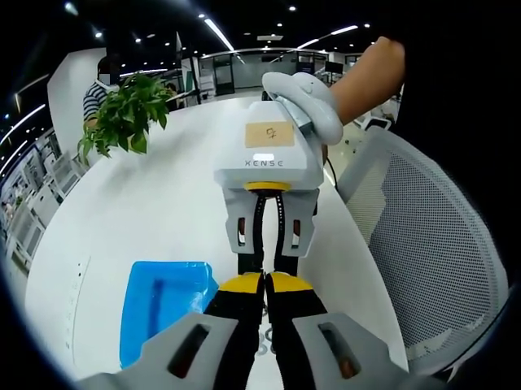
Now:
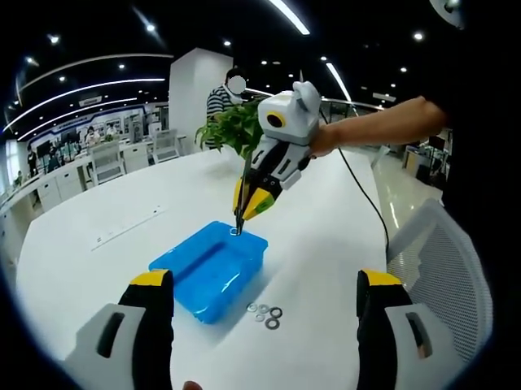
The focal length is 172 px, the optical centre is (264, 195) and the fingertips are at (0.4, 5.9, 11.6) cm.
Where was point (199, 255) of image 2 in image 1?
[149, 305]
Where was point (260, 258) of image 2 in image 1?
[211, 284]
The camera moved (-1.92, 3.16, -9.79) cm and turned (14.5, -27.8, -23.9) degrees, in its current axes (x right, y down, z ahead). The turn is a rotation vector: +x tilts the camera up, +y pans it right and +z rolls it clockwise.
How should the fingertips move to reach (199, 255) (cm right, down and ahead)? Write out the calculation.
In image 1: (149, 305)
Lens distortion: too large to triangulate
Depth ≈ 29.5 cm
Right of the camera ≈ -12.3 cm
Down from the camera ≈ 11.3 cm
Offset = (right, down, depth) − fingertips = (-12.3, 11.3, 29.5) − (0.4, 5.9, 11.6) = (-12.7, 5.4, 17.9) cm
Between the fingers? no
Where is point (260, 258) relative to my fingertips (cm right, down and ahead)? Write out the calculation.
In image 1: (211, 284)
Lens distortion: noticeable, but triangulation still works here
With the camera's turn undone = (211, 284) rotated by (-14.5, 27.8, 23.9) degrees = (249, 321)
Parallax in y = 321 − 258 = 63 px
Pixels from centre = 321 − 195 = 126 px
Depth = (focal length × move down − pixels from centre × move ahead) ÷ parallax = (172 × 3.16 − 126 × (-9.79)) ÷ 63 = (543.52 − (-1233.54)) ÷ 63 = 1777.06 ÷ 63 = 28.2 cm
Right of the camera ≈ -0.6 cm
Down from the camera ≈ 10.8 cm
Offset = (right, down, depth) − fingertips = (-0.6, 10.8, 28.2) − (0.4, 5.9, 11.6) = (-1.0, 4.9, 16.6) cm
Between the fingers? no
